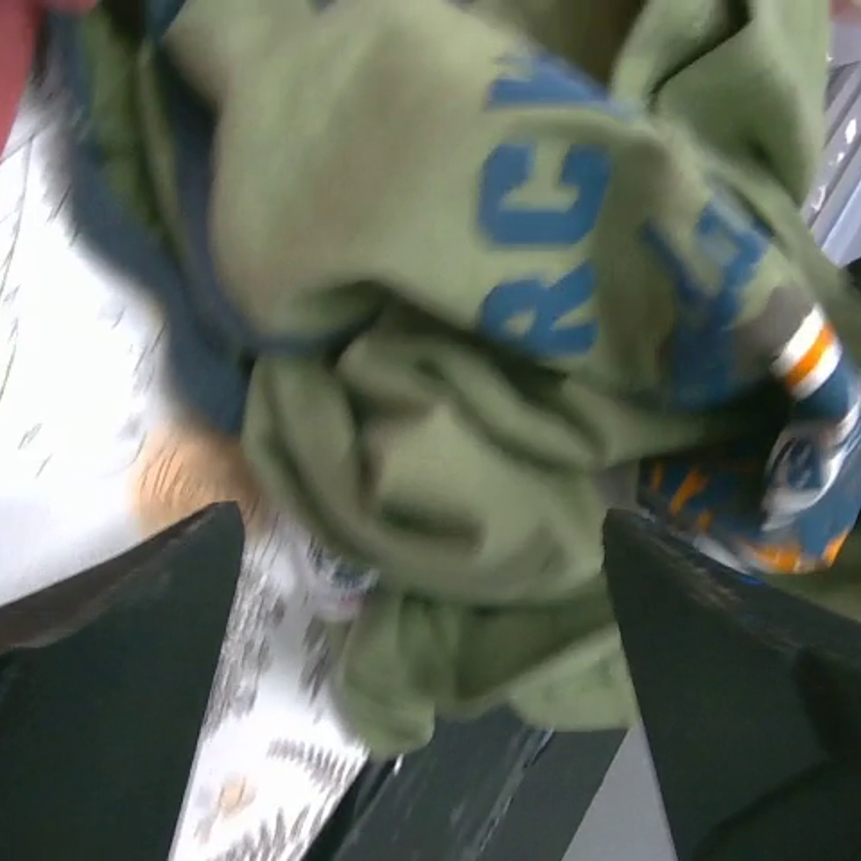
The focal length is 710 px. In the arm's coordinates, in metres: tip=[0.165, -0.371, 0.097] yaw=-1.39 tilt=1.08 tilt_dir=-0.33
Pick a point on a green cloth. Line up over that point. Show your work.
Green cloth: pixel (443, 456)
Spot straight below the gripper: (383, 516)
Offset right in the picture ~ 0.006 m
Offset up in the picture ~ 0.014 m
Picture right, in the arm's axes = (cos(yaw), sin(yaw)) = (cos(-1.39), sin(-1.39)) = (0.180, -0.984)
Picture up, in the arm's axes = (-sin(yaw), cos(yaw)) = (0.984, 0.180)
Move = offset right * picture right + offset up * picture up = 0.006 * (0.180, -0.984) + 0.014 * (0.984, 0.180) = (0.015, -0.003) m
Goal = tip + move = (0.165, -0.371) + (0.015, -0.003) = (0.180, -0.374) m
Length of the move = sqrt(0.015**2 + (-0.003)**2) = 0.015 m
Lined up before moving (within 0.02 m)? 0.015 < 0.02, so yes
